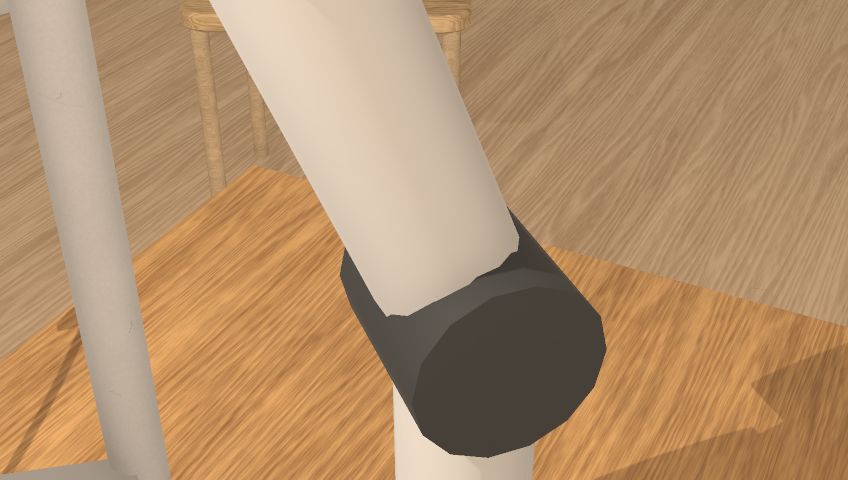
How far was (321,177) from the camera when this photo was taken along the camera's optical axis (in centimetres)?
38.2

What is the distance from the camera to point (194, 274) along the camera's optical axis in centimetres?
81.5

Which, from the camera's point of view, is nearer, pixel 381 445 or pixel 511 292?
pixel 511 292

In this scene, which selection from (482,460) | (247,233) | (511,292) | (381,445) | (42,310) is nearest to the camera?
(511,292)

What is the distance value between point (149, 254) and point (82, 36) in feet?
2.009

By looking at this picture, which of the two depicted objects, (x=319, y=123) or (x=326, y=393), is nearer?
(x=319, y=123)

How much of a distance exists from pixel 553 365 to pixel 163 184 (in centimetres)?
182.9

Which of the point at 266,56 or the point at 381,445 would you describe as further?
the point at 381,445

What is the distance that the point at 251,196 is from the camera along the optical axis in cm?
90.4

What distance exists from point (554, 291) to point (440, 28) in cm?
130.7

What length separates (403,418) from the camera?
470 mm

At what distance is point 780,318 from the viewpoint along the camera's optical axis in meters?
0.768

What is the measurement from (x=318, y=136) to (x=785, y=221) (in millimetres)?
1817

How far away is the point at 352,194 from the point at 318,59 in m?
0.055

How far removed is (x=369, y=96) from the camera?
354 mm

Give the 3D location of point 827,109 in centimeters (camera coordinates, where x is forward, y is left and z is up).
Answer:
(241.3, -85.8, 27.8)

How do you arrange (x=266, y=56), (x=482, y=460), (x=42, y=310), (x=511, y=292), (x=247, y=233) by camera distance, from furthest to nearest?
(x=42, y=310) → (x=247, y=233) → (x=482, y=460) → (x=511, y=292) → (x=266, y=56)

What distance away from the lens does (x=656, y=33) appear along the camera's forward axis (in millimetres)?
2751

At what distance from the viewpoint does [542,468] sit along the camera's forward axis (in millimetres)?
652

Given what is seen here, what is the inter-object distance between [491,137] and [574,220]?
34.3cm

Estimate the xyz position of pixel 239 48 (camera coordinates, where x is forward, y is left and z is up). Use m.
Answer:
(0.353, 0.057, 0.060)

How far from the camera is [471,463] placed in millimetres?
463

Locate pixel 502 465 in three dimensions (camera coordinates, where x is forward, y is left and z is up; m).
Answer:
(0.469, -0.032, -0.093)
